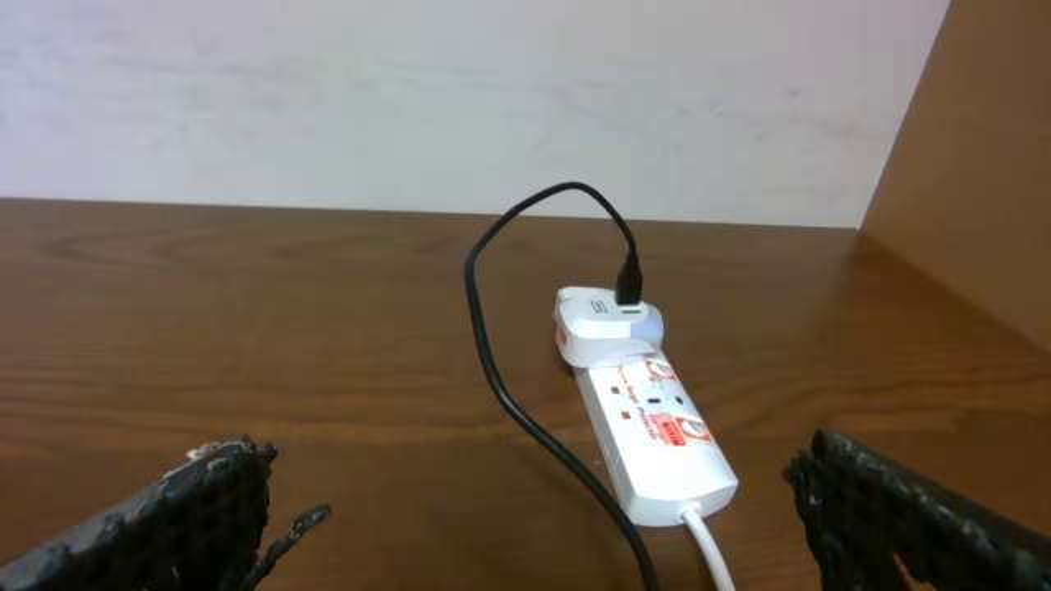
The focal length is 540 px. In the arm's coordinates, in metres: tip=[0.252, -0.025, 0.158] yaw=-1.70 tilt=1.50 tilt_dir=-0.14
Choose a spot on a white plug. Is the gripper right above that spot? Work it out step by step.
White plug: pixel (600, 322)
Going straight down, the gripper lands: below the picture
Gap right in the picture ~ 0.059 m
Gap up in the picture ~ 0.230 m
Picture right, in the arm's axes = (cos(yaw), sin(yaw)) = (cos(-1.70), sin(-1.70)) = (-0.129, -0.992)
Picture up, in the arm's axes = (-sin(yaw), cos(yaw)) = (0.992, -0.129)
Move = gap right * picture right + gap up * picture up = 0.059 * (-0.129, -0.992) + 0.230 * (0.992, -0.129) = (0.221, -0.088) m
Target = tip + move = (0.252, -0.025) + (0.221, -0.088) = (0.473, -0.113) m
Distance to move = sqrt(0.221**2 + (-0.088)**2) = 0.238 m
Lined up (within 0.02 m)? 0.238 >= 0.02, so no
